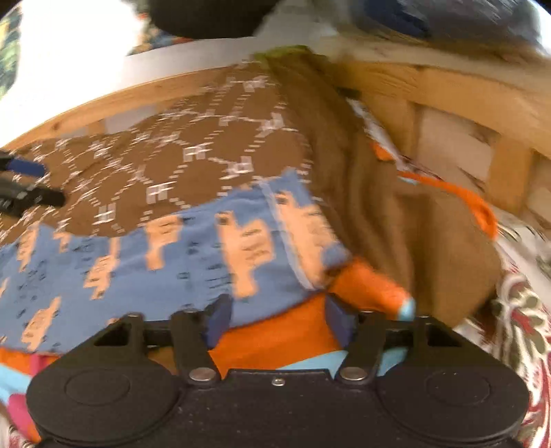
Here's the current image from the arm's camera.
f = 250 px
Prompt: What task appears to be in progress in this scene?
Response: Handling or arranging cloth items

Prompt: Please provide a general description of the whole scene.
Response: Several pieces of cloth are draped and layered beside a light wooden frame, including a brown one with a pale pattern, a blue one with orange patches, and bright orange material beneath. Dark items rest along the top of the view. Black gripper parts are visible at the bottom and left edges.

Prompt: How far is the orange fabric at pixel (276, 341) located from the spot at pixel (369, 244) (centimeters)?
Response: 7.9

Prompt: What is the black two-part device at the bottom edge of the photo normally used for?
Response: Gripping and holding objects

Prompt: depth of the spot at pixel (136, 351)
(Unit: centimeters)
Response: 6.1

